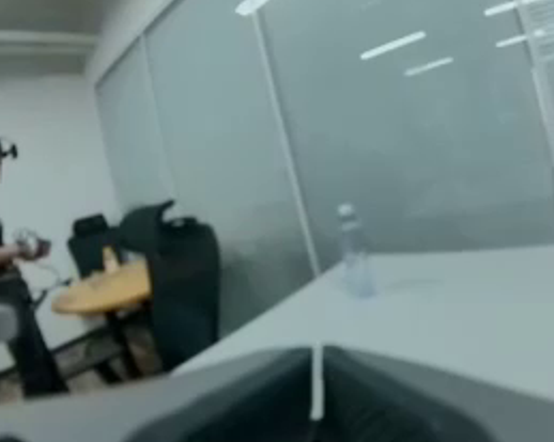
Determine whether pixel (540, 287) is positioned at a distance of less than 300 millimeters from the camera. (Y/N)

N

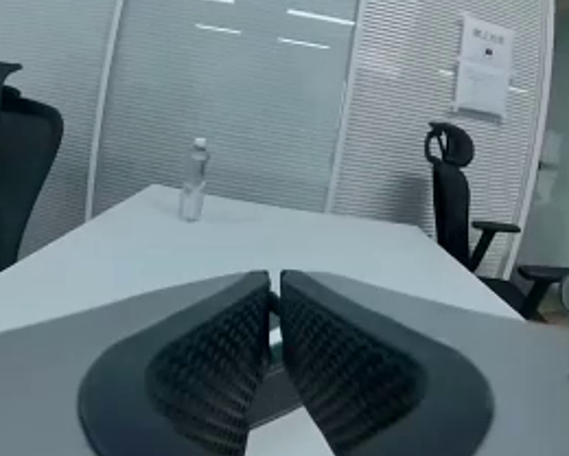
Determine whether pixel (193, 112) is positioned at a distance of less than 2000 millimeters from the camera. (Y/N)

Y

